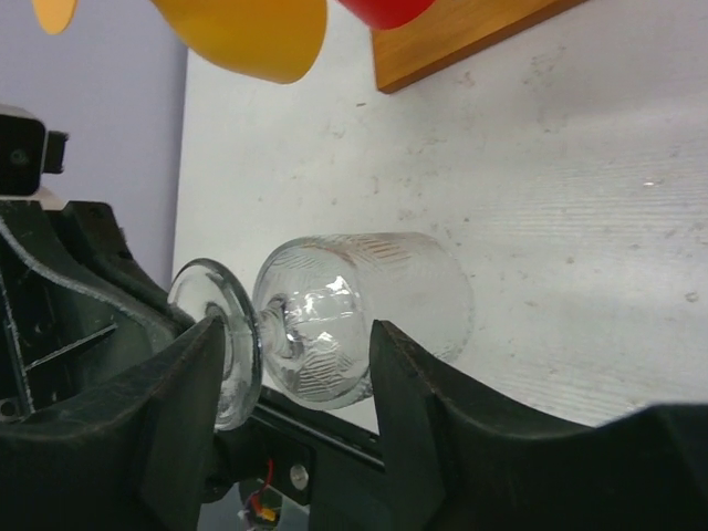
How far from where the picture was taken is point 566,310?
386mm

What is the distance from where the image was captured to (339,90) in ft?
1.808

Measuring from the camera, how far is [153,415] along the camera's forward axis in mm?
73

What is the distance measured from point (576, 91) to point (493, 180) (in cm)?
9.0

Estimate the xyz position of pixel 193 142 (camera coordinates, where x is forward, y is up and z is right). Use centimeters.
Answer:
(75.8, 20.1, -26.2)

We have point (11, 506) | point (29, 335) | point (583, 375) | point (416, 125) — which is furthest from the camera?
point (416, 125)

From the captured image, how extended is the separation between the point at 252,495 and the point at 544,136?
534mm

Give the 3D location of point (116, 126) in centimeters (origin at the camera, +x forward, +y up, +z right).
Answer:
(71.2, 21.7, -37.0)

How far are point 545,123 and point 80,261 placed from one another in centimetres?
35.7

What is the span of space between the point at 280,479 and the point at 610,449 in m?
0.605

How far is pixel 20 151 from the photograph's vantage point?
0.730 feet

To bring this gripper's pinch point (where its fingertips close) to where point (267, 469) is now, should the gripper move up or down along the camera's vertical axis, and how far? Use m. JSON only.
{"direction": "down", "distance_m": 0.237}

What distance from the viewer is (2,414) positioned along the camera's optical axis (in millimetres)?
185

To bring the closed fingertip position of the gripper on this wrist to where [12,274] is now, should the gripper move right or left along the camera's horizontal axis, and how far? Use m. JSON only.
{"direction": "left", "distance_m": 0.127}

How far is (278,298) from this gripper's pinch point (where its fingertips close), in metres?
0.026

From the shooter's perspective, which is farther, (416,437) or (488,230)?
(488,230)

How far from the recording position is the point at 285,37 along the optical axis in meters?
0.319

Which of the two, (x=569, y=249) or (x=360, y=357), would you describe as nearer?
(x=360, y=357)

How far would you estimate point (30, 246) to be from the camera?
18.6cm

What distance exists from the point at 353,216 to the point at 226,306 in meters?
0.390

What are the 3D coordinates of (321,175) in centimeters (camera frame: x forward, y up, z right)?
(56.5, 10.6, -4.0)

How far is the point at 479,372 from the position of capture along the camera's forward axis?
430mm

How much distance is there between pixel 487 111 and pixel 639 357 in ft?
0.755

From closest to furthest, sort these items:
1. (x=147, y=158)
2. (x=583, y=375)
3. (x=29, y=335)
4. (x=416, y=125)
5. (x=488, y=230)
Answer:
(x=29, y=335)
(x=583, y=375)
(x=488, y=230)
(x=416, y=125)
(x=147, y=158)

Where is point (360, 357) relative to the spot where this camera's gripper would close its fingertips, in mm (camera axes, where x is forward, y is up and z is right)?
(14, -13, 20)

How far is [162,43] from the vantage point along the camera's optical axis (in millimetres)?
755
